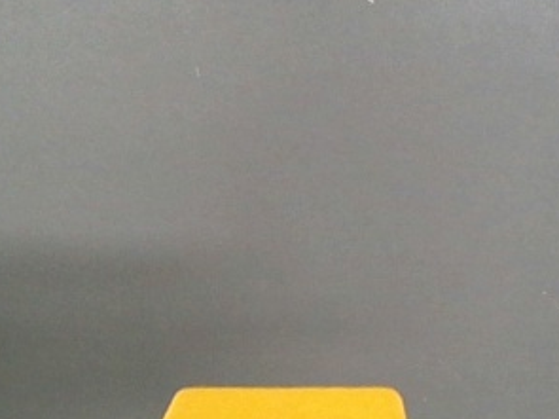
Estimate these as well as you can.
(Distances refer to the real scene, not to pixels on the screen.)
From the spot at pixel (359, 251) to the spot at pixel (67, 188) it is 21.7cm.
The camera depth at the spot at pixel (220, 33) is 51.1cm.
The image puts the spot at pixel (539, 80) at a depth of 49.6cm.
From the viewpoint of this photo, the spot at pixel (359, 251) is 53.1cm away.
Taking depth into account, the spot at pixel (336, 330) and the spot at pixel (539, 80) are 22.9cm apart.
Along the camera's viewing axis, the spot at pixel (336, 330) is 54.4cm out.
Looking through the camera, the spot at pixel (67, 188) is about 54.3cm away.
